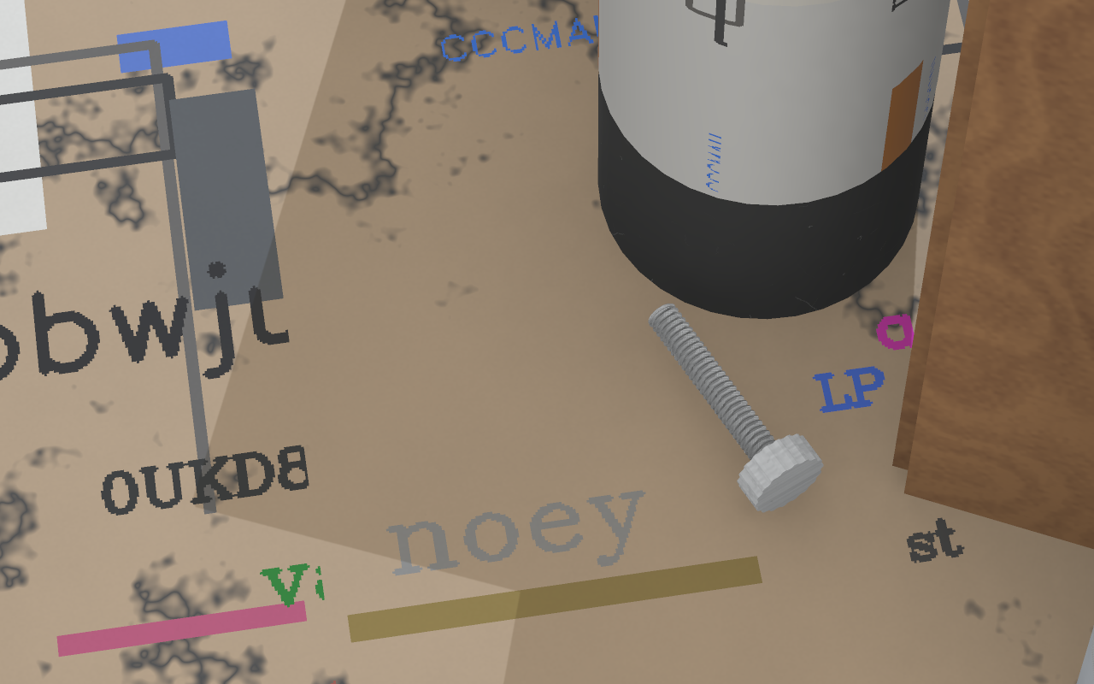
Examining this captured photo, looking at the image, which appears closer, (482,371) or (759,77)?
(759,77)

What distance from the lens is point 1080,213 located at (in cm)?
53.2

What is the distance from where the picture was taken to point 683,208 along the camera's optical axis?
61.9 cm

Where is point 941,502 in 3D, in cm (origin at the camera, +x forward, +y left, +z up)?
(62.6, -7.0, -2.8)

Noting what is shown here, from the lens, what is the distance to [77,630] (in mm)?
616

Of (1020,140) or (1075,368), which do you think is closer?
(1020,140)

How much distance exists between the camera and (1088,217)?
533 mm

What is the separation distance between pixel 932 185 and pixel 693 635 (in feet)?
0.337

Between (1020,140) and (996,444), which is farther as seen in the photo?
(996,444)

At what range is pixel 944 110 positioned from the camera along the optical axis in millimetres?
667

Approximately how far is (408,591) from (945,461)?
0.317 feet

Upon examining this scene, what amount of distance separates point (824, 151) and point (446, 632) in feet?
0.349

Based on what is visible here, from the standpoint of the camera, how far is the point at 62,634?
0.616 metres

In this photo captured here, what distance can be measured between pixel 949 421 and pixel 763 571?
45 mm

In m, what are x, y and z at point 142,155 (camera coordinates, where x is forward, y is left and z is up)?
(0.664, 0.076, 0.035)

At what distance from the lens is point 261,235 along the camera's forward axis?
0.655m

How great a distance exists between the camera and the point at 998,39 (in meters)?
0.501
